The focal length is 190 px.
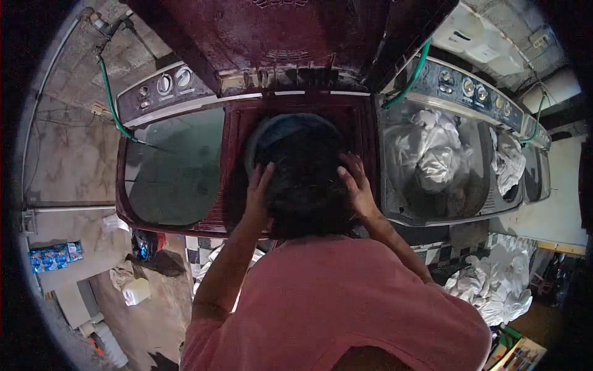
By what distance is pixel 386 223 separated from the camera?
0.349 metres

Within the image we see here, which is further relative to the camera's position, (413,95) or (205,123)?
(205,123)

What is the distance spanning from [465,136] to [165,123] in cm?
135.4

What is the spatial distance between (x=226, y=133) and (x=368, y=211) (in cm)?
41.2

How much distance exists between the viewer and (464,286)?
85.1 cm

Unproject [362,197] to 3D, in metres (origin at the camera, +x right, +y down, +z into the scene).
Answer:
(0.109, 0.022, 0.348)

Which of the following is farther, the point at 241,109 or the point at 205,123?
the point at 205,123

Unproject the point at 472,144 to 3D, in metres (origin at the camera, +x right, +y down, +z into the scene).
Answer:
(0.739, -0.184, 0.570)

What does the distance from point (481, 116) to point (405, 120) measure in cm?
34.7

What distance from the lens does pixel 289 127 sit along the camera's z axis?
51.8cm

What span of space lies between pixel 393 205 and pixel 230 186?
44.5 centimetres

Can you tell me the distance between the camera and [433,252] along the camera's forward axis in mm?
1354

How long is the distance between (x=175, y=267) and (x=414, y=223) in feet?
5.588

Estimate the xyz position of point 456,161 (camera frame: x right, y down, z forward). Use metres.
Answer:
(0.627, -0.101, 0.591)

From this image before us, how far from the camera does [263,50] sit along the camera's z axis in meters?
0.296

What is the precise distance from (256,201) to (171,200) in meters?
0.510

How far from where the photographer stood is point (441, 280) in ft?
3.805

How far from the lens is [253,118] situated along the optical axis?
19.73 inches

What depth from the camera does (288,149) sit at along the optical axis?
50.0 cm

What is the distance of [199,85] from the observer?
1.331 feet
